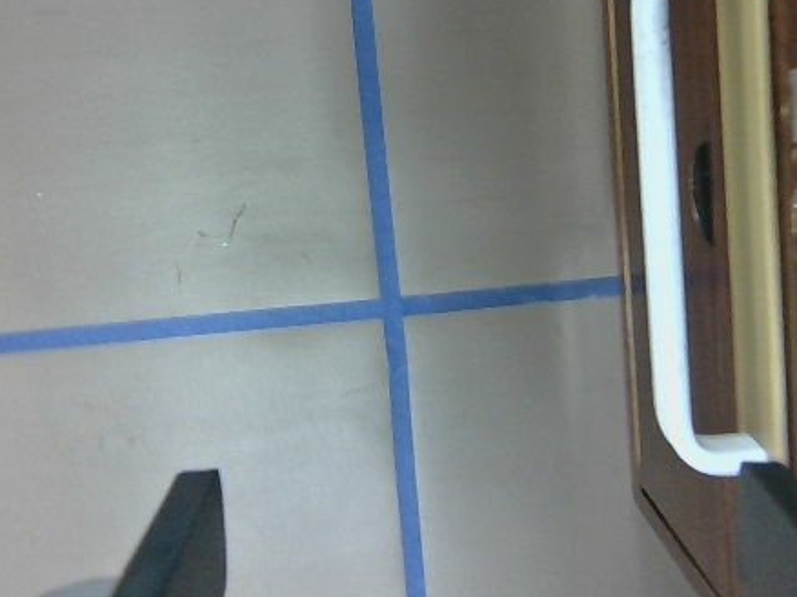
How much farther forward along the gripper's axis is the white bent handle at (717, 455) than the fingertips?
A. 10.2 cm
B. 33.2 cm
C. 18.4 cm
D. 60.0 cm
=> A. 10.2 cm
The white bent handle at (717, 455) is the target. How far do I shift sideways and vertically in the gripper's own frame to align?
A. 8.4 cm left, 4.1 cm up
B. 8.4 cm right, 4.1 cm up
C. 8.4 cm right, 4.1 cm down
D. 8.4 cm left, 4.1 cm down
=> C. 8.4 cm right, 4.1 cm down
